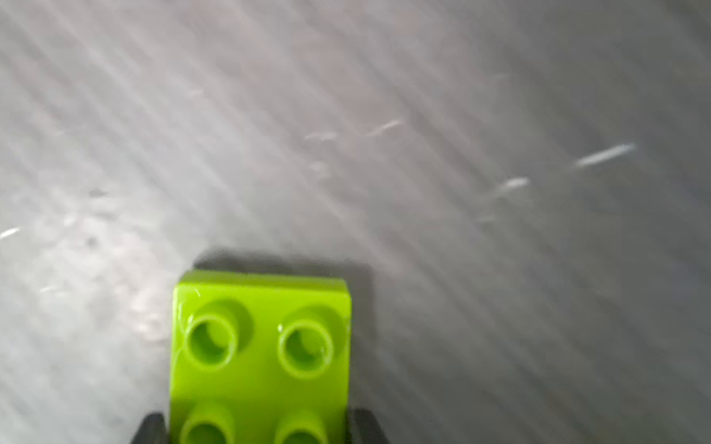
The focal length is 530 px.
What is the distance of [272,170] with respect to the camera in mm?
101

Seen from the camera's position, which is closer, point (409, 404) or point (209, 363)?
point (209, 363)

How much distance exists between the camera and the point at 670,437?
0.373 feet

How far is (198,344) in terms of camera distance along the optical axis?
8.9 centimetres

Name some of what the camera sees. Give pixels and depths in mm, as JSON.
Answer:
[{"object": "lime green lego", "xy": [260, 353], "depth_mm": 92}]

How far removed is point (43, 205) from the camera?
9.8cm

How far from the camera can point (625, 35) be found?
0.102 m

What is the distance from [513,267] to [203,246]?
0.058 m

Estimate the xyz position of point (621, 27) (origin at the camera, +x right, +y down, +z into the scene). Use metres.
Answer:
(0.047, -0.034, 0.102)

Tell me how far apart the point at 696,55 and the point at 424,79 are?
48 mm

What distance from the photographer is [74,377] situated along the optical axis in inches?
4.05

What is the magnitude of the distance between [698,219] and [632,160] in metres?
0.015

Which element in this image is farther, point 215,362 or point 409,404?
point 409,404

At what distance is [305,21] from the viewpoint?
0.319ft

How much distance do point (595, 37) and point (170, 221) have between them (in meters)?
0.086

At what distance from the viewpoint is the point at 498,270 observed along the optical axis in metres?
0.107

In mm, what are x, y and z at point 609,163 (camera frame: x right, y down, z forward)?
(45, -11, 106)
